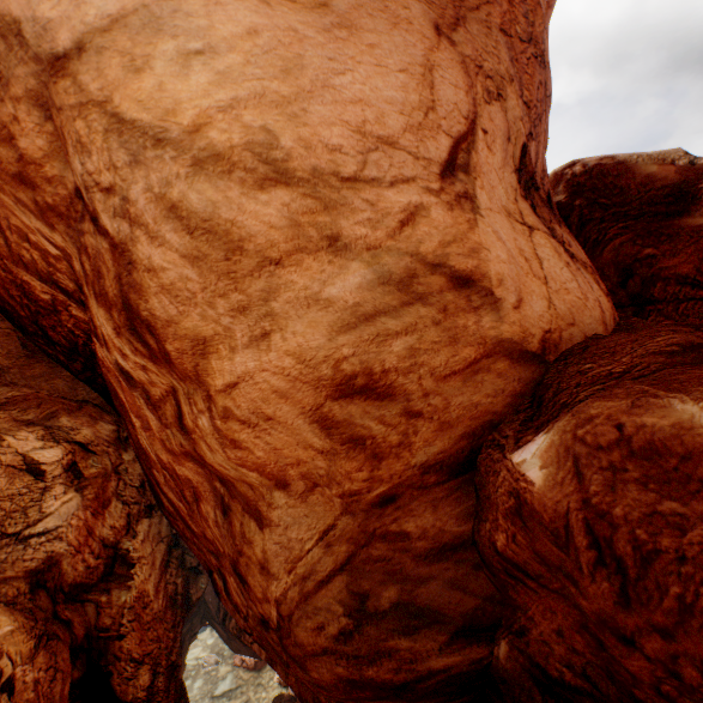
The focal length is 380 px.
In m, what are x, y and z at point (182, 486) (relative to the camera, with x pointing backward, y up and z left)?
(-9.73, -3.50, 4.35)

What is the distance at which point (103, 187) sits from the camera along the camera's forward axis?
277 inches

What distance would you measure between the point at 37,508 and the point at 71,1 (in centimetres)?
1097

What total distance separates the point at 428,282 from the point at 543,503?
4.33 m

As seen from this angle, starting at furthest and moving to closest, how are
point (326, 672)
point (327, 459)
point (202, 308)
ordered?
point (326, 672) → point (327, 459) → point (202, 308)

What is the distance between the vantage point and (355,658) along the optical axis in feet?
27.1

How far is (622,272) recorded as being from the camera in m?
18.3

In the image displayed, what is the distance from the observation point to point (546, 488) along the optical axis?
6.28 metres

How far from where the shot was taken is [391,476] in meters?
7.62

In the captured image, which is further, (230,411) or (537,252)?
(537,252)

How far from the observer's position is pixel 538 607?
709 cm

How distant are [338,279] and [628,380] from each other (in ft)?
16.8

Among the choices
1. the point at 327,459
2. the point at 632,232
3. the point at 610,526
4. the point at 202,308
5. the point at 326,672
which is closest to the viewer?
the point at 610,526

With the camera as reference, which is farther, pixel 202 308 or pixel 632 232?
pixel 632 232

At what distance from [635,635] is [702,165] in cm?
2174

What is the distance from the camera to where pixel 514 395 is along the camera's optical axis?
7.65 meters

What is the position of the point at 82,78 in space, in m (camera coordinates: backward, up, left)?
(-6.61, 4.66, 4.62)

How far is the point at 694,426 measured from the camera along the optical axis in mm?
5112

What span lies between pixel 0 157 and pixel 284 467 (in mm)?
9191

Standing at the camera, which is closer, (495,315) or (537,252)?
(495,315)

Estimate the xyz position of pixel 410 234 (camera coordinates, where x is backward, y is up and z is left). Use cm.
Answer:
(-711, 214, -107)

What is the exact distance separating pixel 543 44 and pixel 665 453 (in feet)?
41.2

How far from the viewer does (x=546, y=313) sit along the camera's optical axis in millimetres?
8352
